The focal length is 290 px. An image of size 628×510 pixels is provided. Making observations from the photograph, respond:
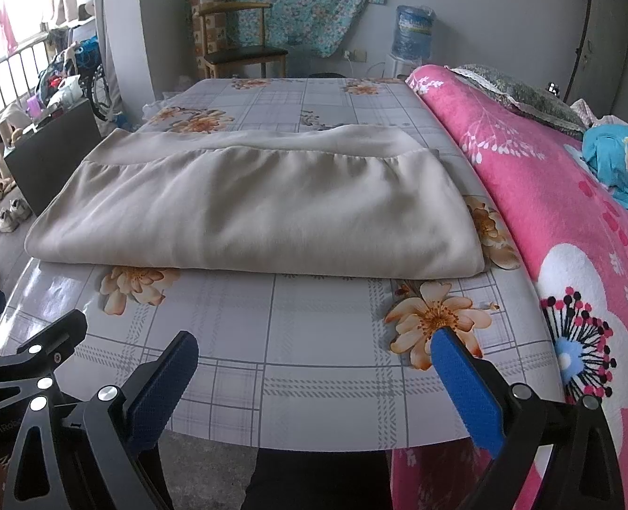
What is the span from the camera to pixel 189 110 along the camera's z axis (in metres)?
0.51

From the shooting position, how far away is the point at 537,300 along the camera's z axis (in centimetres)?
21.7

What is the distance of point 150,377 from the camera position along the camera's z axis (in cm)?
7.1

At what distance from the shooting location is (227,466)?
549 mm

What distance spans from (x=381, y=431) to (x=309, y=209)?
18.6 cm

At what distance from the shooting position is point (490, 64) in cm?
149.1

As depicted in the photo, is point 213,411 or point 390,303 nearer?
point 213,411

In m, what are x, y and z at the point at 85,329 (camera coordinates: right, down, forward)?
(-0.131, 0.043, 0.124)

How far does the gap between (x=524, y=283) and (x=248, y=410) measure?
0.27 m

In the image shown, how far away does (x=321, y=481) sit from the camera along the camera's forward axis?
7.32 inches

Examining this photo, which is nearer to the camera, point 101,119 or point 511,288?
point 511,288

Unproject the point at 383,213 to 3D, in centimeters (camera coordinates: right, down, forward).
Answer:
(6.2, -3.7, 25.4)

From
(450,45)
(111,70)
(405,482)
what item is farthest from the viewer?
(450,45)

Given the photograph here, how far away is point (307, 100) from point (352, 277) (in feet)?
1.46

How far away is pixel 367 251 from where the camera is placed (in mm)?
231

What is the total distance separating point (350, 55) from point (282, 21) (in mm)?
531

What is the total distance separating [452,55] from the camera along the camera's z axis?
5.002 ft

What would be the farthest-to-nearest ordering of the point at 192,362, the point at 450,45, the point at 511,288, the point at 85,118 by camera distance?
the point at 450,45, the point at 85,118, the point at 511,288, the point at 192,362

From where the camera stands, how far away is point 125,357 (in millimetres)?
187

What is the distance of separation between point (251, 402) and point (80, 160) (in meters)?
1.63

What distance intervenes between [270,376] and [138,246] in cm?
15.8

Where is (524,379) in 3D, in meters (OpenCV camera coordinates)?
(0.165, 0.098, 0.166)

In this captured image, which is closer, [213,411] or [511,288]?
[213,411]
